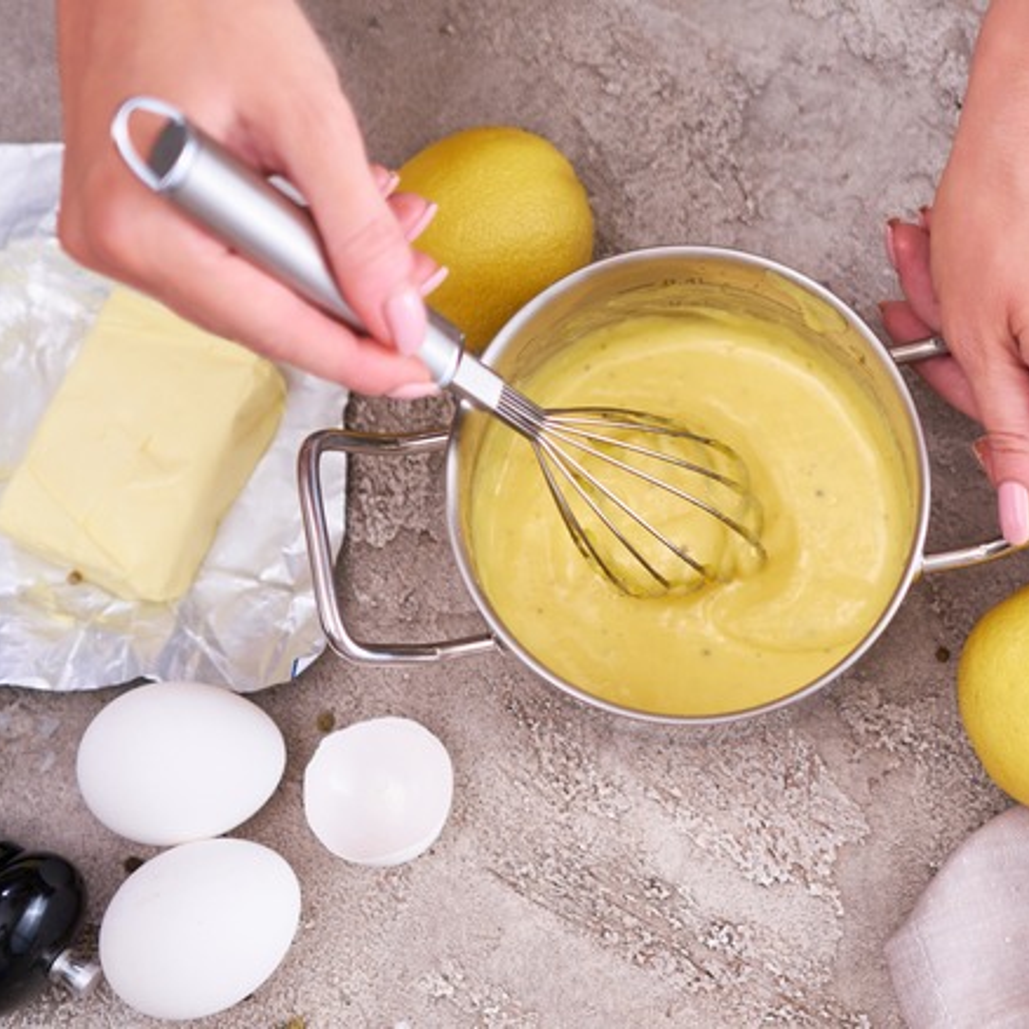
Can you estimate how wide the stick of butter @ (142, 452) actually is in metres? Round it.
0.06
What depth would a depth sensor at the camera report for the whisk @ (581, 454) in metres? Round it.
0.52
Estimate the true distance between the whisk @ (581, 454) and the stick of butter @ (142, 452). In metres, please. Round it.
0.13
depth of the stick of butter @ (142, 452)
In metres, please. Round it.
0.57
